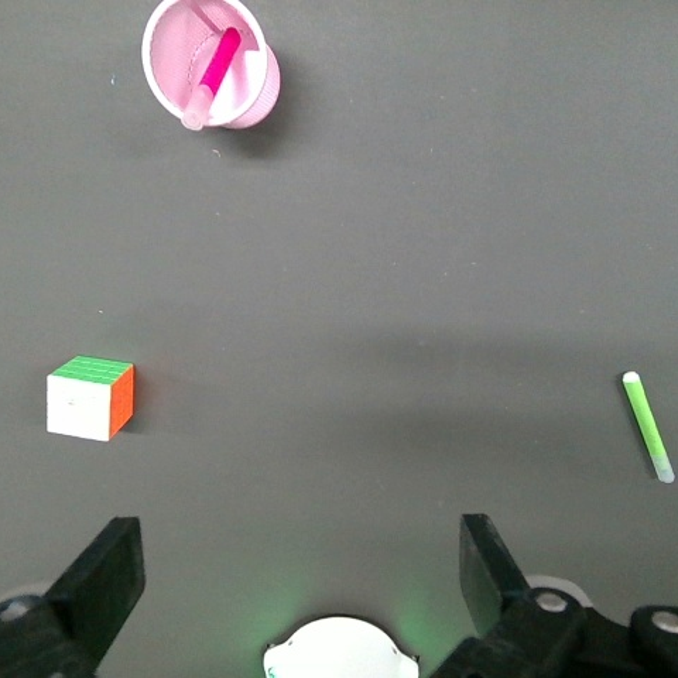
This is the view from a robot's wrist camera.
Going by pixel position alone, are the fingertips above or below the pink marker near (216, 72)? Below
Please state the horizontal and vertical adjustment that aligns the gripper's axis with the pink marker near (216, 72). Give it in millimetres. Left by 82 millimetres; up by 245 millimetres
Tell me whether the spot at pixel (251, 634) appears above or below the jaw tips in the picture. Below
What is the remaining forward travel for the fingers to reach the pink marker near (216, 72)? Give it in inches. 10.6 inches
